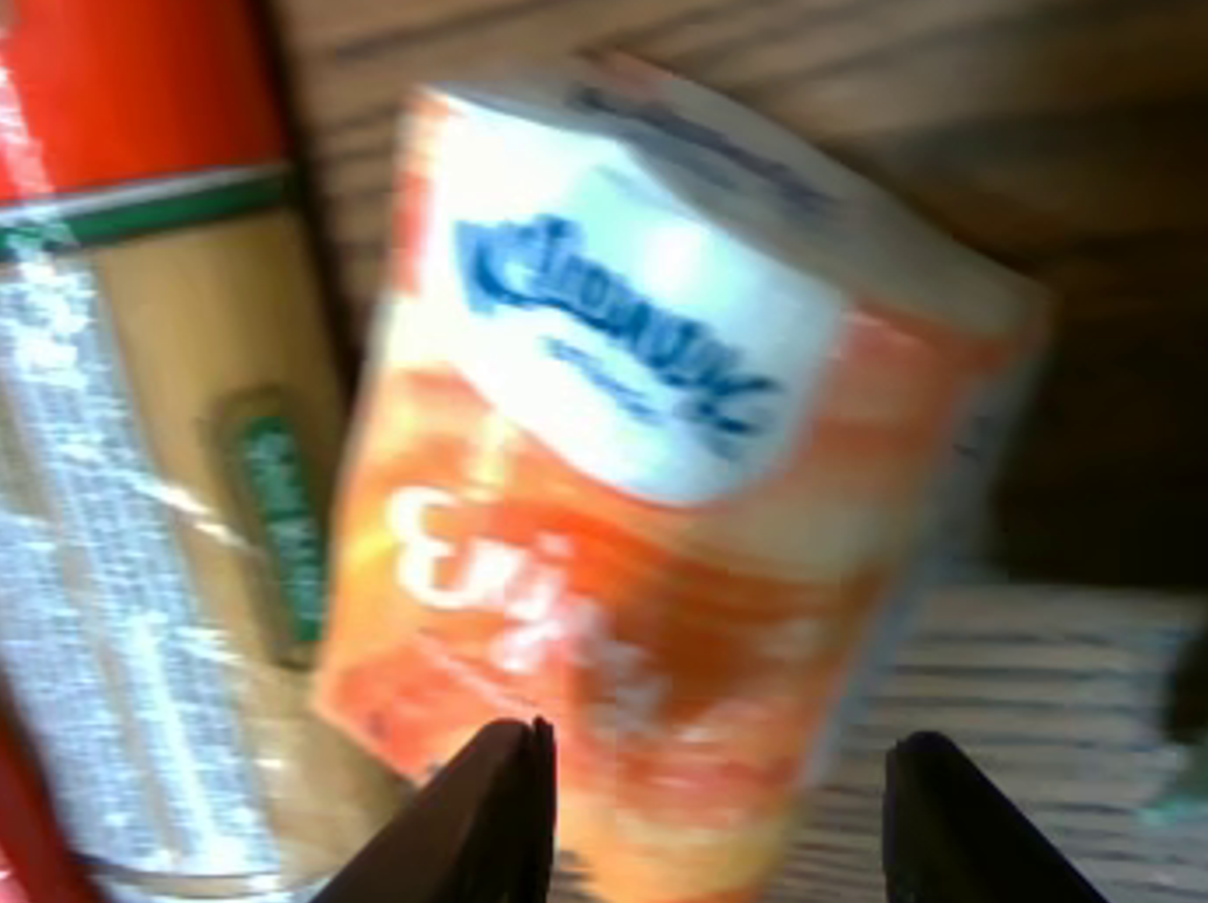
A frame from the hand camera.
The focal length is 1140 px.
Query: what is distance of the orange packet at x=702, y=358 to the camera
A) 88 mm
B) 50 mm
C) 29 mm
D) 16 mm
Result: A) 88 mm
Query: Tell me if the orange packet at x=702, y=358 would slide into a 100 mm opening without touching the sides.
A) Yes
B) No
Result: A) Yes
